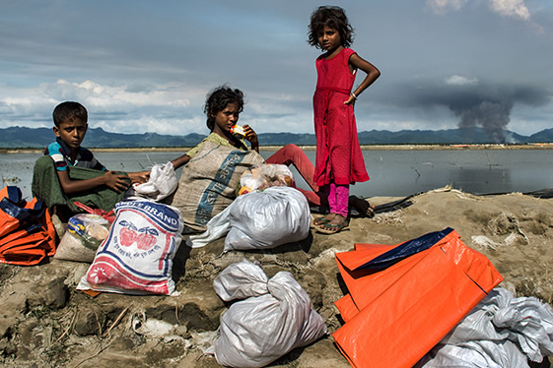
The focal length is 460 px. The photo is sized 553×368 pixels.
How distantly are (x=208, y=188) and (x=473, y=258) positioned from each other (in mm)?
2065

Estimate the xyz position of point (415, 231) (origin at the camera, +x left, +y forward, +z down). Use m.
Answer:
(-1.24, 4.10, 0.42)

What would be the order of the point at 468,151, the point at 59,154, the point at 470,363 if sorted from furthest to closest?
the point at 468,151 → the point at 59,154 → the point at 470,363

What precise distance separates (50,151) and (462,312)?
2.97 m

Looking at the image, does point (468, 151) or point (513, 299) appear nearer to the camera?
point (513, 299)

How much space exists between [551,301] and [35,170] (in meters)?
3.98

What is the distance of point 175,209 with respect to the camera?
3395mm

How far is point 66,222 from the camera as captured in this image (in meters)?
3.47

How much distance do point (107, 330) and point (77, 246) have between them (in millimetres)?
660

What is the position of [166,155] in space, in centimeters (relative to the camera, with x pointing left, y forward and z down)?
(625, 2631, -163)

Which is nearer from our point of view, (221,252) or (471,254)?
(471,254)

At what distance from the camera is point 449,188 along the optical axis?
4.99 metres

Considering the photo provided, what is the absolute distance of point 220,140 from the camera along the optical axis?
3918 millimetres

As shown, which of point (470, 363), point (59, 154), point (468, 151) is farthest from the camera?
point (468, 151)

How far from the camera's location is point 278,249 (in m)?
3.55

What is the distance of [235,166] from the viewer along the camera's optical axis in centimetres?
384

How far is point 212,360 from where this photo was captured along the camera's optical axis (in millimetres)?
2754

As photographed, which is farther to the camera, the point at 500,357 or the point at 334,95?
the point at 334,95

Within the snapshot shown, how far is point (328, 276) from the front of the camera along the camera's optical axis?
354 cm

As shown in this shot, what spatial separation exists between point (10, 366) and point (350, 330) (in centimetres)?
192

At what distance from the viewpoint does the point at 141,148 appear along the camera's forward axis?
4114 centimetres

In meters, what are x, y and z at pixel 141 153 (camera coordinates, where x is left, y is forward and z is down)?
(10.30, 35.47, -2.42)

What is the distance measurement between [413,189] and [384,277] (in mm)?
7455
